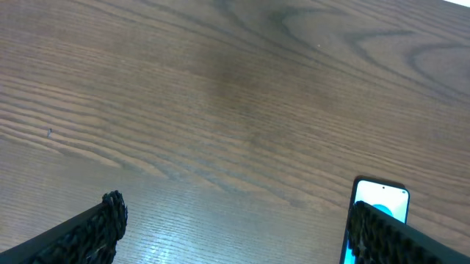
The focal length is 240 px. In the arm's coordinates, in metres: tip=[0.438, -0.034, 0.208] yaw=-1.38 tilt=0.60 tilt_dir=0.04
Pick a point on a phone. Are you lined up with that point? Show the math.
Phone: at (384, 193)
Going straight down, the gripper lands at: (218, 181)
Error right in the picture ≈ 0.221 m
Error up in the picture ≈ -0.016 m
Picture right, in the arm's axes = (cos(yaw), sin(yaw)) = (cos(-1.38), sin(-1.38)) = (0.190, -0.982)
Picture up, in the arm's axes = (-sin(yaw), cos(yaw)) = (0.982, 0.190)
Move = error right × picture right + error up × picture up = 0.221 × (0.190, -0.982) + (-0.016) × (0.982, 0.190) = (0.026, -0.220) m
Target = tip + move = (0.438, -0.034) + (0.026, -0.220) = (0.464, -0.254) m
Length of the move = √(0.026² + (-0.220)²) = 0.222 m
Lined up (within 0.02 m)? 0.222 ≥ 0.02, so no
